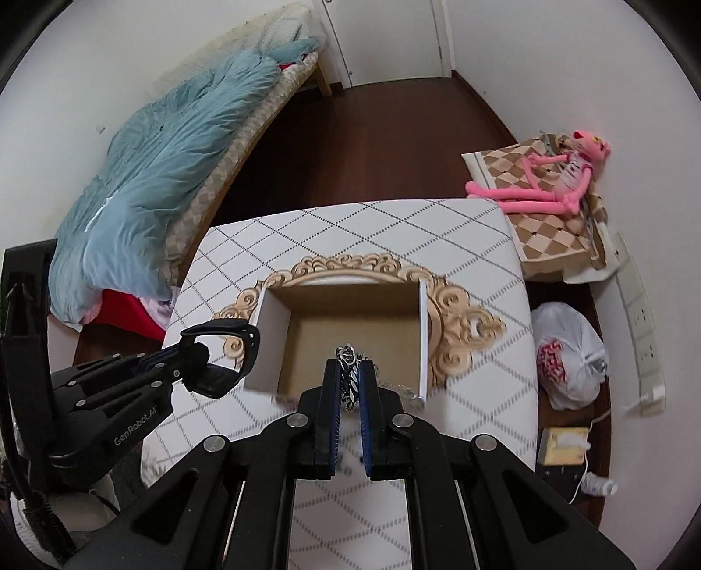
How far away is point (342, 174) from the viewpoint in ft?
3.924

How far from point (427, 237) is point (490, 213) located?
113mm

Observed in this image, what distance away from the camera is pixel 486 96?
3.693ft

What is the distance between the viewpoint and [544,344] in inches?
20.48

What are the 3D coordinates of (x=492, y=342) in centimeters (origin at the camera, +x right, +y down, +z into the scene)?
(16.6, 5.0, 27.8)

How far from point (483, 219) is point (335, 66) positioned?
87.70 inches

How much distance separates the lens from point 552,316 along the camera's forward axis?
0.568m

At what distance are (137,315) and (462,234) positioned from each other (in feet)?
2.611

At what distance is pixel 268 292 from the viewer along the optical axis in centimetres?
30.8

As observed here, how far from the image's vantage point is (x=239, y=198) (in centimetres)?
131.8

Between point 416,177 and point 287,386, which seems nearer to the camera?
point 287,386

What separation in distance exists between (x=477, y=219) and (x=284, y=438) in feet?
1.283

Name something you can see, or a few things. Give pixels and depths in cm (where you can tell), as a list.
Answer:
- bed [245,144]: 78.5 cm
- blue duvet [162,176]: 51.4 cm
- checked cushion [551,236]: 54.1 cm
- pink plush [551,179]: 59.7 cm
- silver chain [348,372]
- white plastic bag [569,356]: 44.6 cm

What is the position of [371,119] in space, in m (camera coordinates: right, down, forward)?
(0.144, -1.124, 1.421)

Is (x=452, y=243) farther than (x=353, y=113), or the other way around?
(x=353, y=113)

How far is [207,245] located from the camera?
49.2 cm

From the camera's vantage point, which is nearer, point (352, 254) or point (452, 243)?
point (452, 243)

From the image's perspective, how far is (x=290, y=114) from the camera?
1765 mm
